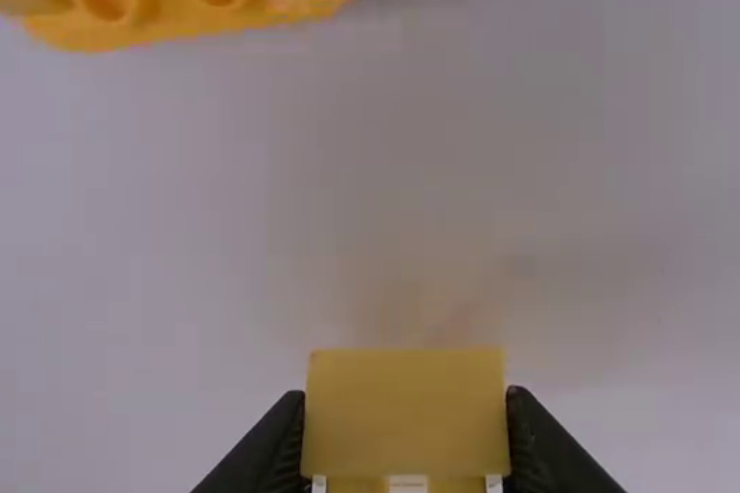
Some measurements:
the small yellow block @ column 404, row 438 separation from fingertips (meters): 0.008
